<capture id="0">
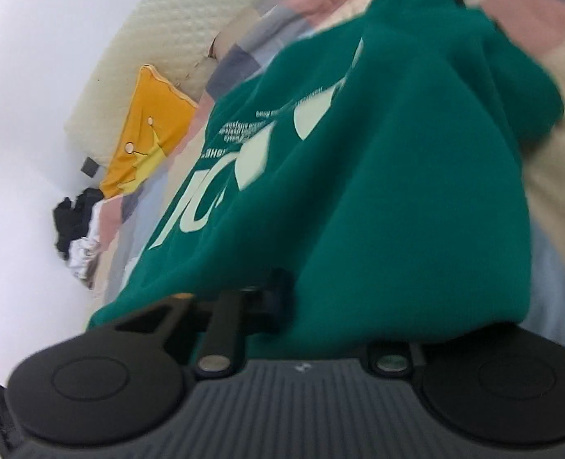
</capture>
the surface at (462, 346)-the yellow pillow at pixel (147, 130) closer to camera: the surface at (462, 346)
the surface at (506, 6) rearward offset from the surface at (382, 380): 16.8 centimetres
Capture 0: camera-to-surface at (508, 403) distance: 3.8 centimetres
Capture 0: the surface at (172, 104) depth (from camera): 98.5 centimetres
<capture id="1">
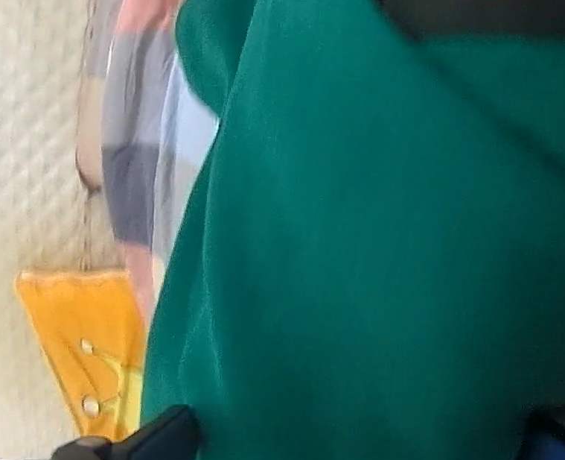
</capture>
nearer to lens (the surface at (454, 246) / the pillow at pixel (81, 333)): the surface at (454, 246)
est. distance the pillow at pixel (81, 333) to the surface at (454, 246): 115.1 centimetres
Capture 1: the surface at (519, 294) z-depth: 9.0 centimetres
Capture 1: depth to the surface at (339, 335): 10.8 centimetres
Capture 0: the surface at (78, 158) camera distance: 137.4 centimetres
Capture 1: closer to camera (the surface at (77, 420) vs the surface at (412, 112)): the surface at (412, 112)
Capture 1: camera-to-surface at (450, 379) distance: 9.7 centimetres
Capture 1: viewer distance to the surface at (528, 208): 8.7 centimetres
